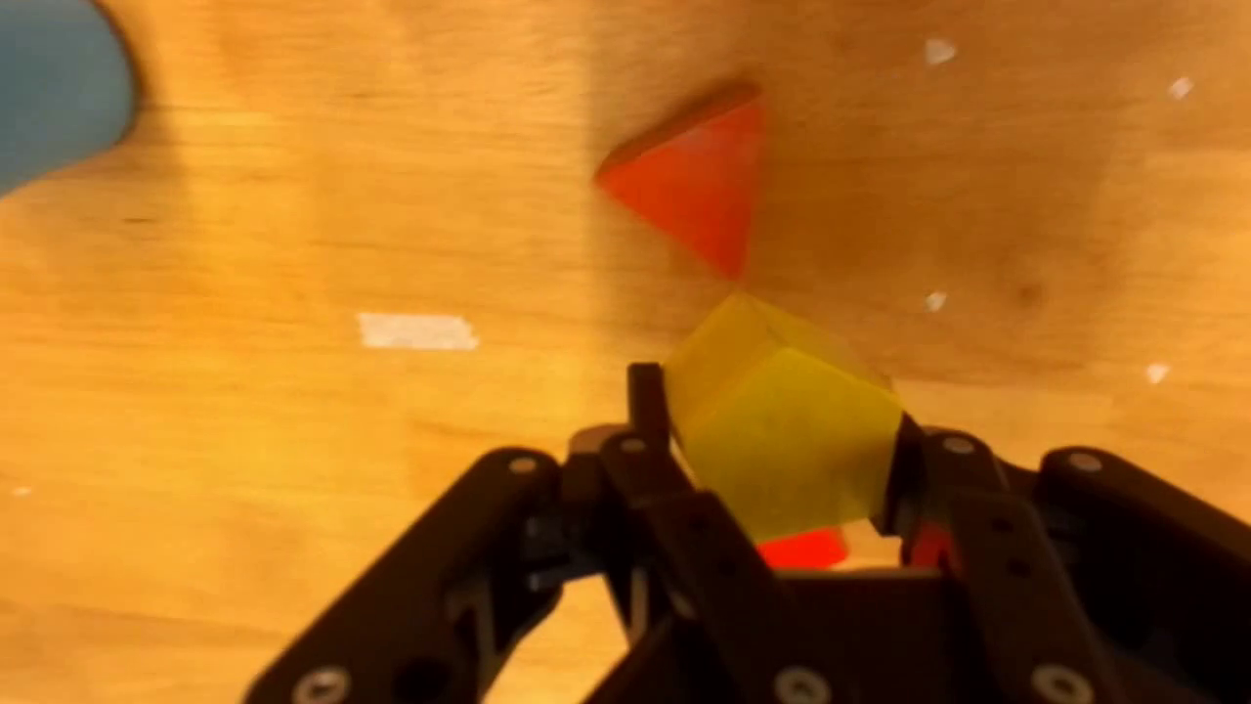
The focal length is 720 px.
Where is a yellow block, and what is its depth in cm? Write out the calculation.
Location: (788, 414)
Endpoints: (691, 336), (875, 511)
Size in pixels = √((875 − 691)² + (511 − 336)²) = 254 px
Real size ≈ 5.1 cm
Distance from the camera = focal length × real size / size in pixels = 720 × 5.1 / 254 = 14.5 cm
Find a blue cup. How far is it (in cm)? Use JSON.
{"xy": [66, 81], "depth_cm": 19.7}
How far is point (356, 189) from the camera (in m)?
0.237
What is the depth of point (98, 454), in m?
0.298
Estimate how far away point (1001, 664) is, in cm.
7.2
